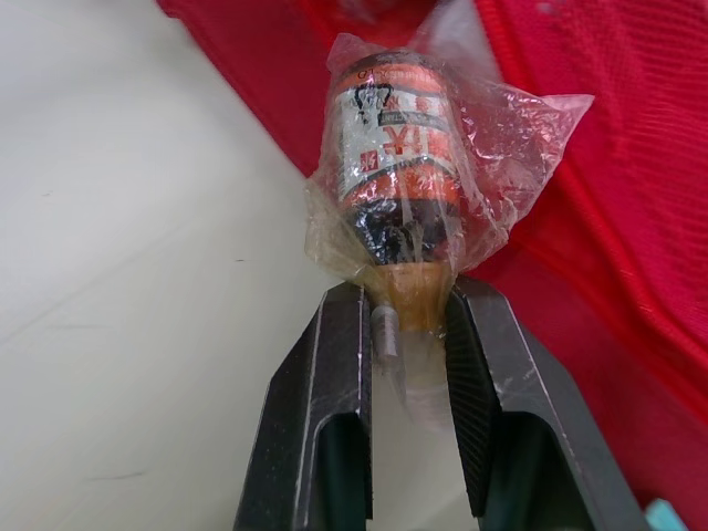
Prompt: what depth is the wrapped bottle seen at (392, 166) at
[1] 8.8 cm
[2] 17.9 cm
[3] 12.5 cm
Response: 1

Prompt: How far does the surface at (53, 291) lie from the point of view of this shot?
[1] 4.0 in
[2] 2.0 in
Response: 1

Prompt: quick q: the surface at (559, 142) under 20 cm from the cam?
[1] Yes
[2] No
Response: 1

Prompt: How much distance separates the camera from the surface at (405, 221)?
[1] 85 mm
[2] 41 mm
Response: 1

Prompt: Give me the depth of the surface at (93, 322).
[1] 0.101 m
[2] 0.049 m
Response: 1

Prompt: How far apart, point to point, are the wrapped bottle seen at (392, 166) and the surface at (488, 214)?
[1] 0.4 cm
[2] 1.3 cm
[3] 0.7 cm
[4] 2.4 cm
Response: 4

